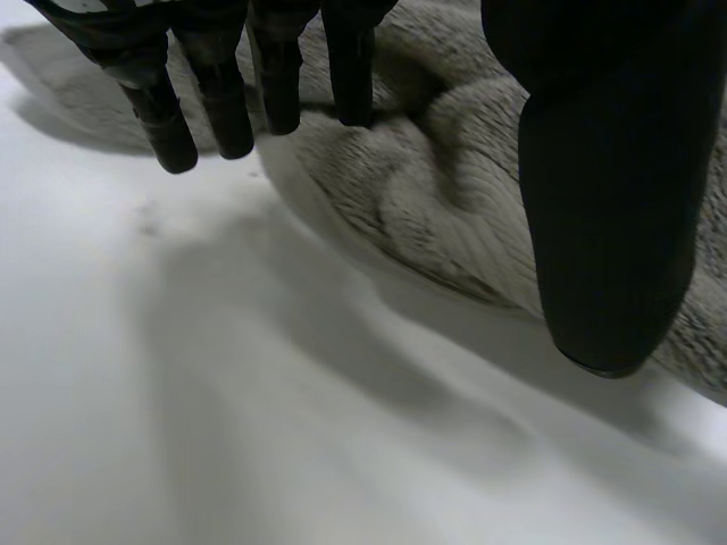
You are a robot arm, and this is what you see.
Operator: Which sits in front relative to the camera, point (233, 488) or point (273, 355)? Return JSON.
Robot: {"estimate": "point (233, 488)"}
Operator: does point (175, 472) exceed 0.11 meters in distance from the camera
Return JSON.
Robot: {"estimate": true}
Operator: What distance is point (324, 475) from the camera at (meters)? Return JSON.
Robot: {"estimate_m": 0.242}
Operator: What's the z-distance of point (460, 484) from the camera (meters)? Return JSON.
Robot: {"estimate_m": 0.248}
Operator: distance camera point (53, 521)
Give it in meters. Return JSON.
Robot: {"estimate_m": 0.214}
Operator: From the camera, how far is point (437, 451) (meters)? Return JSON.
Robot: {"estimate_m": 0.257}
